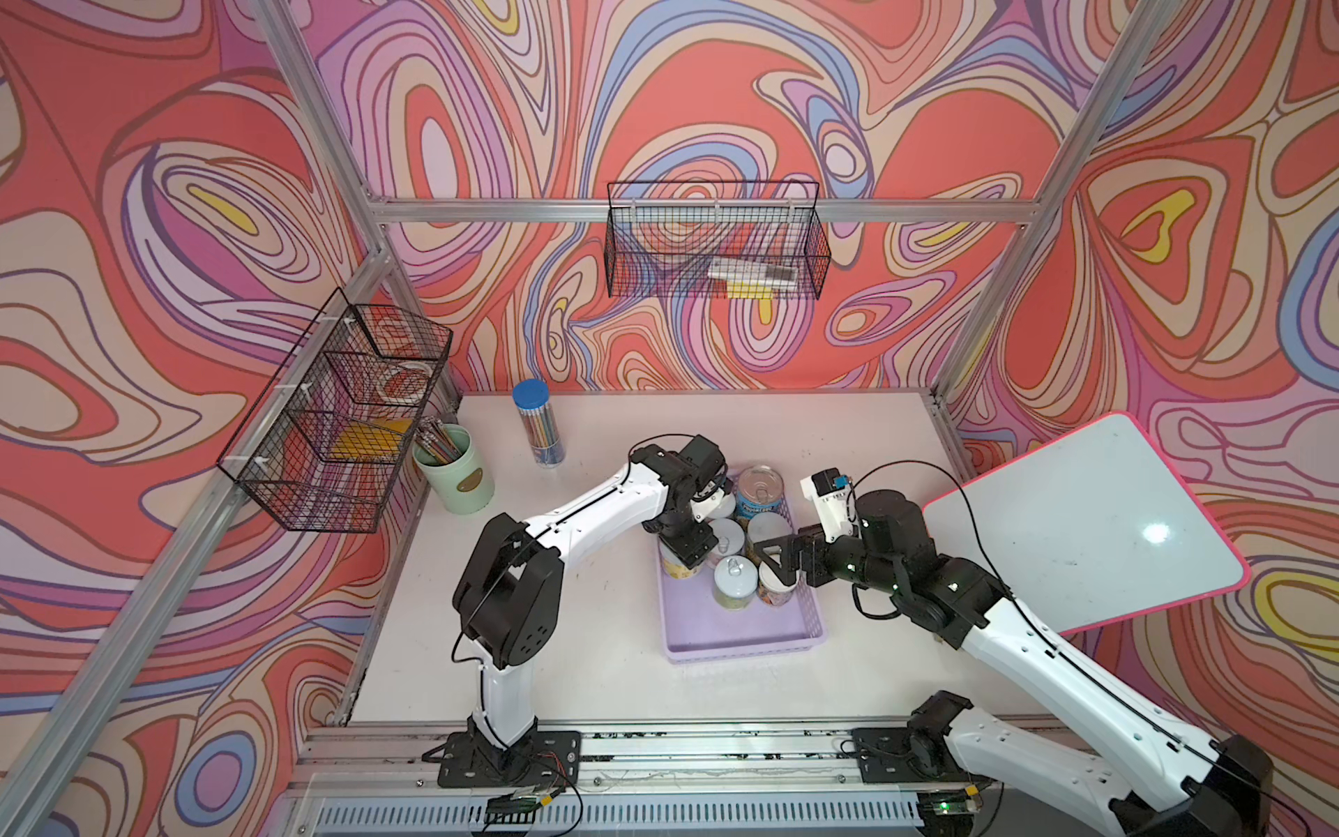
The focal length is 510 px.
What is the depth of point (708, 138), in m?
0.85
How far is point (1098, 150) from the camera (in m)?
0.81
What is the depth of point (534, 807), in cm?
71.4
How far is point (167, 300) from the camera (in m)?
0.56
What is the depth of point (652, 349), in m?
1.18
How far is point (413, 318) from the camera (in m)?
0.84
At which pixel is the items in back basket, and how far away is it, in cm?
(745, 279), 92.2 cm
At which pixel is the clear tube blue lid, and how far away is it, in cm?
(531, 399), 94.4 cm
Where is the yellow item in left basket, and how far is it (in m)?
(373, 438), 0.723 m
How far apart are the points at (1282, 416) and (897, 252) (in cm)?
60.7
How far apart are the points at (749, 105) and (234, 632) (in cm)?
104.5
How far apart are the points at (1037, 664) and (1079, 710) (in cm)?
4.3
